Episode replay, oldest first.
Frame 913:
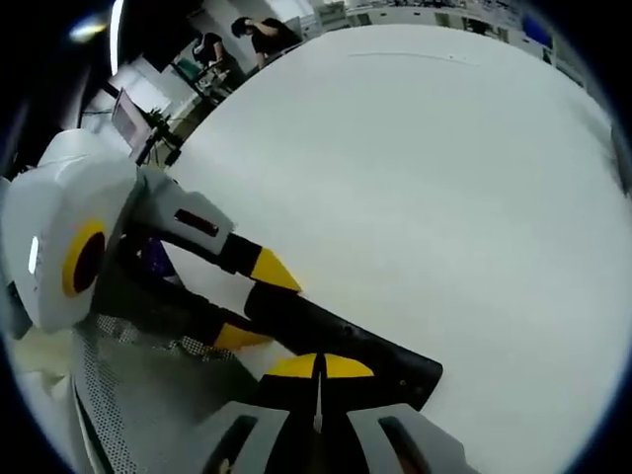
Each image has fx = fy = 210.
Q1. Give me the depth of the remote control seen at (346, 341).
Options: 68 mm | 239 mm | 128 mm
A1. 128 mm

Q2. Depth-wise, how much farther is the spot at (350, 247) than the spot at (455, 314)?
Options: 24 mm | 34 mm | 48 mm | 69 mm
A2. 48 mm

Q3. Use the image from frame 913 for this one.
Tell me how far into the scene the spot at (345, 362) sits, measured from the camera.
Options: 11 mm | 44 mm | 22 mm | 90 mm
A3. 90 mm

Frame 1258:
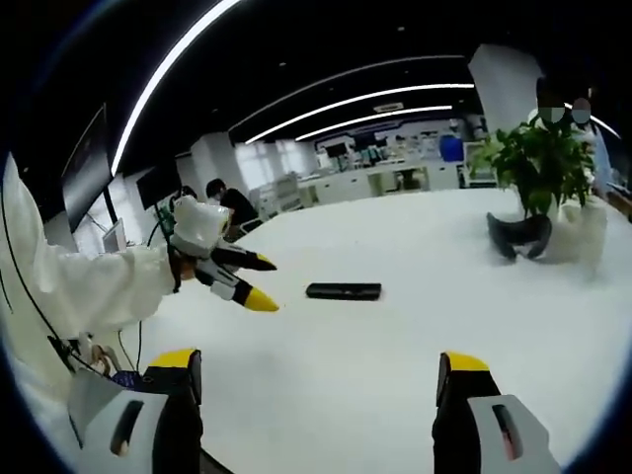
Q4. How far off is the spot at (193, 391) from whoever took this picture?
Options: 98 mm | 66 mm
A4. 66 mm

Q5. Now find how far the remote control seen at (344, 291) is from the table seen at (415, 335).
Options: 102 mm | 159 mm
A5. 159 mm

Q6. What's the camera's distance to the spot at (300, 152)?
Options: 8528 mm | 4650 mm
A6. 4650 mm

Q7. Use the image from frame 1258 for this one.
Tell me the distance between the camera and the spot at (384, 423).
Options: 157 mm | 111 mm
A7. 157 mm

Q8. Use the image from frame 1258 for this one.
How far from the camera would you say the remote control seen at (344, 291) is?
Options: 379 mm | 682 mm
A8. 379 mm

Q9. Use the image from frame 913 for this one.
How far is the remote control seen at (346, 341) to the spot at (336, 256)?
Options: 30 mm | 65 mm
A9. 65 mm

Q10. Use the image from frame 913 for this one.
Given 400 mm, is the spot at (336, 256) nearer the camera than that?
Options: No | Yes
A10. Yes

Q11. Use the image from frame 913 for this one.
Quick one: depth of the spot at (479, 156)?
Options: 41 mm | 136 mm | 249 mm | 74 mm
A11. 136 mm

